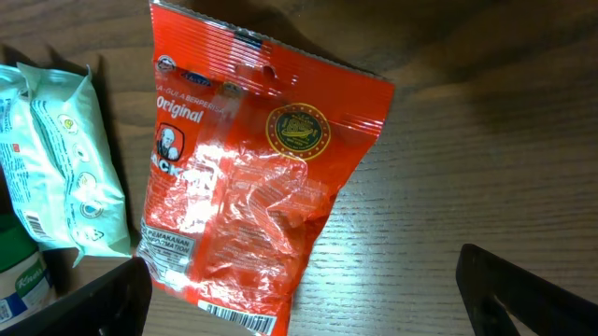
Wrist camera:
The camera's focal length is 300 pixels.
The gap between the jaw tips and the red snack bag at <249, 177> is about 58mm.
